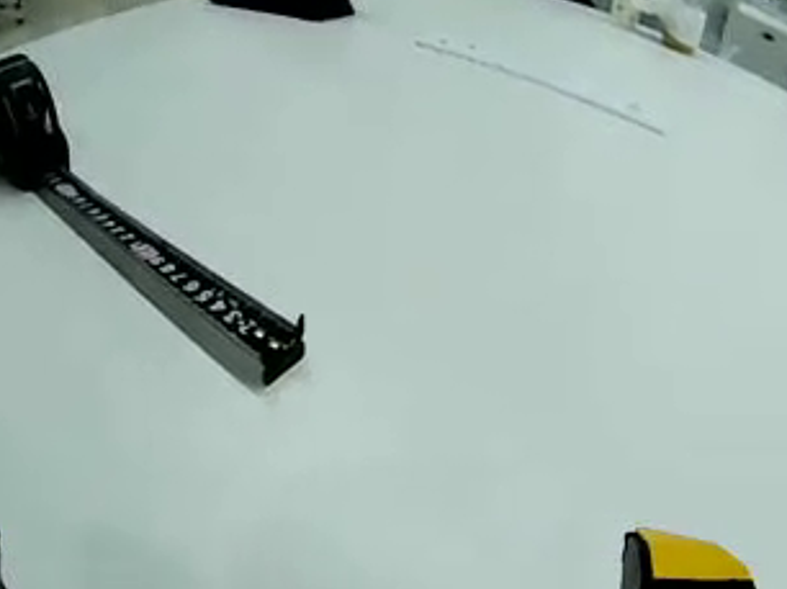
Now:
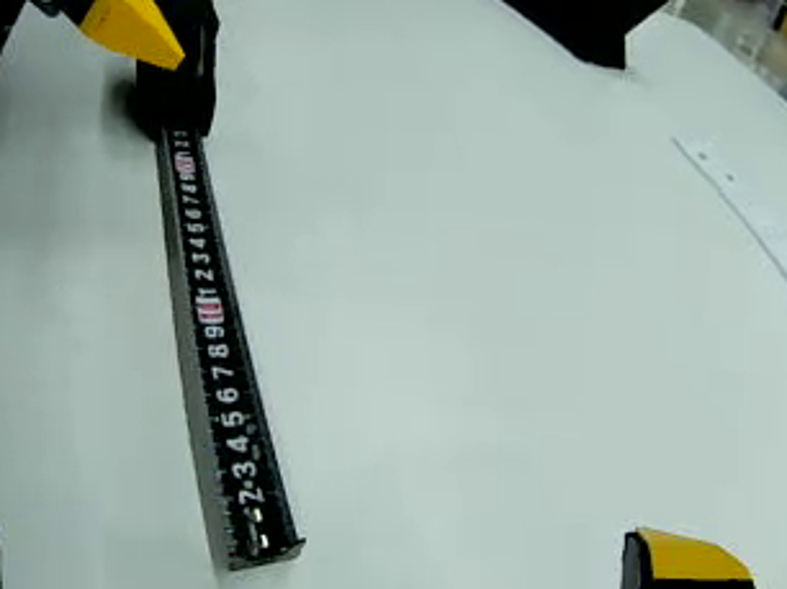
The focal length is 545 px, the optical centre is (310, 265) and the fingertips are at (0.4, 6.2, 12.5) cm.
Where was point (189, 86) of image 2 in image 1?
[43, 141]
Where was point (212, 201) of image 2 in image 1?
[108, 204]
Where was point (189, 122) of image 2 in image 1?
[53, 165]
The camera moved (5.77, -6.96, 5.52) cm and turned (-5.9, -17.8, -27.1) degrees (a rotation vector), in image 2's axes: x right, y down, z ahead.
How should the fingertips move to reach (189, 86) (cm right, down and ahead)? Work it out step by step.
Match in image 1: (43, 141)
Lens distortion: too large to triangulate
Depth ≈ 29.2 cm
Right of the camera ≈ -6.9 cm
Down from the camera ≈ -10.2 cm
Offset = (right, down, depth) - fingertips = (-6.9, -10.2, 29.2) - (0.4, 6.2, 12.5) = (-7.3, -16.4, 16.7) cm
Between the fingers? no
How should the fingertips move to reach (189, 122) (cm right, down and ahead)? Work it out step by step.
Match in image 1: (53, 165)
Lens distortion: too large to triangulate
Depth ≈ 30.3 cm
Right of the camera ≈ -7.0 cm
Down from the camera ≈ -8.3 cm
Offset = (right, down, depth) - fingertips = (-7.0, -8.3, 30.3) - (0.4, 6.2, 12.5) = (-7.4, -14.5, 17.8) cm
Between the fingers? no
